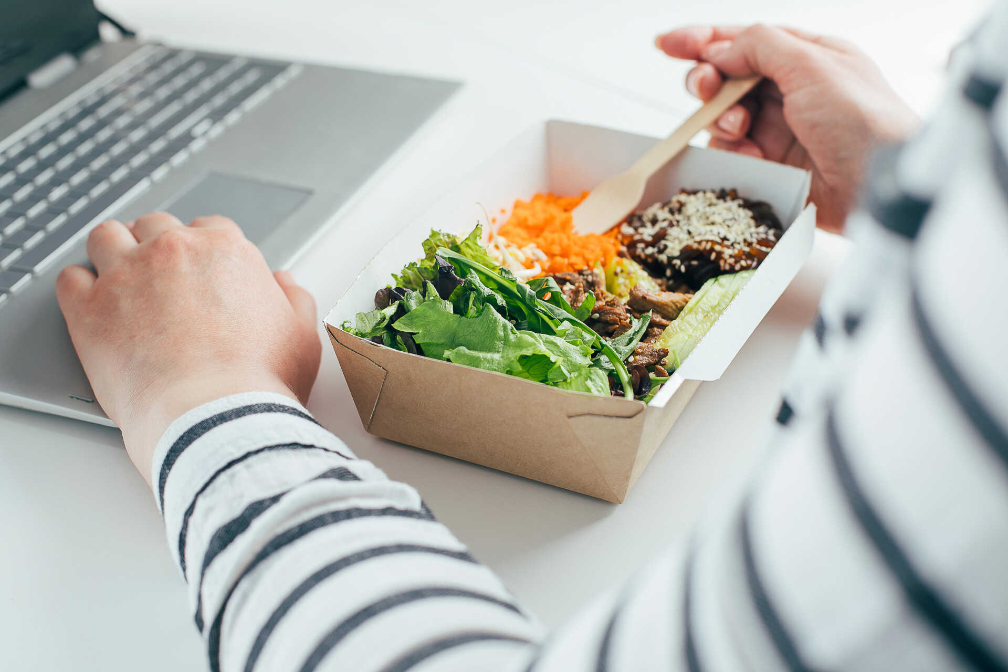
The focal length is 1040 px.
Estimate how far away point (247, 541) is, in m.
0.32
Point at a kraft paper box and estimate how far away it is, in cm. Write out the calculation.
Location: (535, 407)
Edge pixels: (378, 435), (797, 169)
Size in pixels = √((797 - 378)² + (435 - 169)²) = 496 px
Real size ≈ 19.0 cm
Distance = focal length × real size / size in pixels = 1040 × 19.0 / 496 = 39.8 cm
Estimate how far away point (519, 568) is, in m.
0.38
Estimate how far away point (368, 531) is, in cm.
31.5
